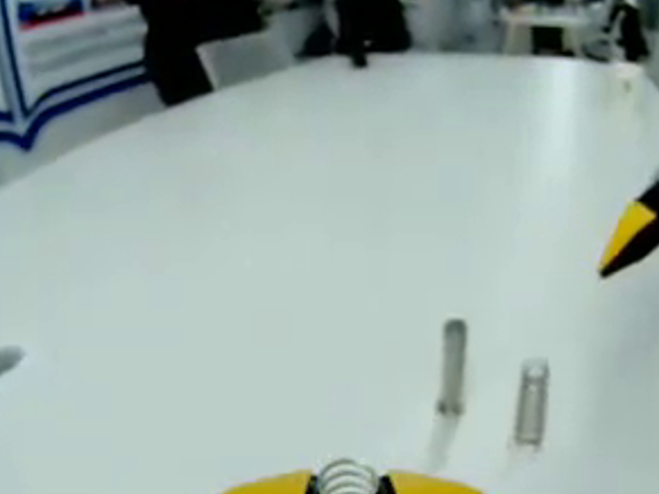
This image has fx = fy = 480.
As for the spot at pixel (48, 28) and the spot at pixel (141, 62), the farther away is the spot at pixel (141, 62).
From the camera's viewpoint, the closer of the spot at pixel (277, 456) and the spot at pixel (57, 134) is the spot at pixel (277, 456).
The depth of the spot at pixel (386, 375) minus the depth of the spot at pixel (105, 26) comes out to -1.77 m.
